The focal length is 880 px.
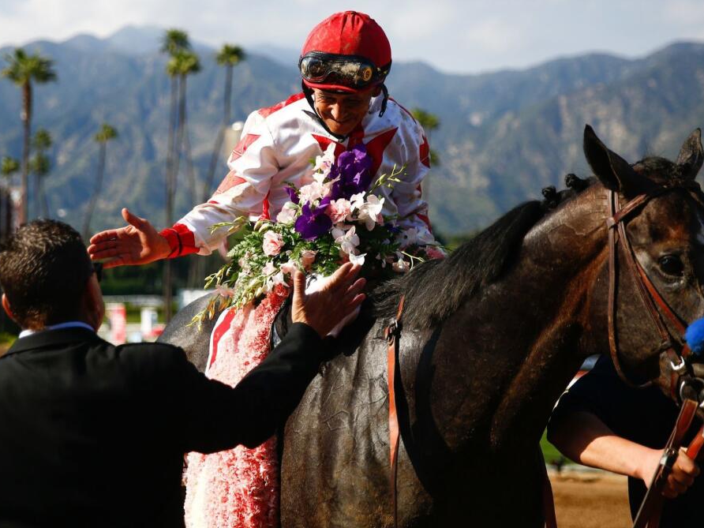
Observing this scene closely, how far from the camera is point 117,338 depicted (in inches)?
865

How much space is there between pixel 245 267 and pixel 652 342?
162 cm

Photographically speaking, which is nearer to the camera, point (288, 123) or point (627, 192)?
point (627, 192)

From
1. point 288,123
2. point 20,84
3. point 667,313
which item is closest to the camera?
point 667,313

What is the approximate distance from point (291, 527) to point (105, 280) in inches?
2629

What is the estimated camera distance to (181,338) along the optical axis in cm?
381

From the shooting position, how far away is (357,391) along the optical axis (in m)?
2.79

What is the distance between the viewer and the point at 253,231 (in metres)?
3.39

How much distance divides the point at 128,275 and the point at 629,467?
2608 inches

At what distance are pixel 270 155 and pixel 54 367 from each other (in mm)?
1547

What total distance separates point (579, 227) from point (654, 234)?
0.23m

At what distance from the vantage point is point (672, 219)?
2229mm

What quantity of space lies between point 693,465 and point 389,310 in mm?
1043

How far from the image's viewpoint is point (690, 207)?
7.34ft

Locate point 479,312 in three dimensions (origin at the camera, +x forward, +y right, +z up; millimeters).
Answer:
(2587, 374, -141)

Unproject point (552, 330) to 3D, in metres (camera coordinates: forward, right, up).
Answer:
(2.45, 0.55, -0.18)

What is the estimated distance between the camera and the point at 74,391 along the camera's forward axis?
6.36 ft

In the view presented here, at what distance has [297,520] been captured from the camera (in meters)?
2.82

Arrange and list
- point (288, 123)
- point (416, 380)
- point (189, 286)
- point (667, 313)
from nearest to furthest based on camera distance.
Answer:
1. point (667, 313)
2. point (416, 380)
3. point (288, 123)
4. point (189, 286)

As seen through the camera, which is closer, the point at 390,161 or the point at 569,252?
the point at 569,252

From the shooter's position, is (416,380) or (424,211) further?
(424,211)

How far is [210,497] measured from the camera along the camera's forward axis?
10.1 feet

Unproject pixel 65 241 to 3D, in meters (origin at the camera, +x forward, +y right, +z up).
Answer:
(2.07, -0.68, 0.05)
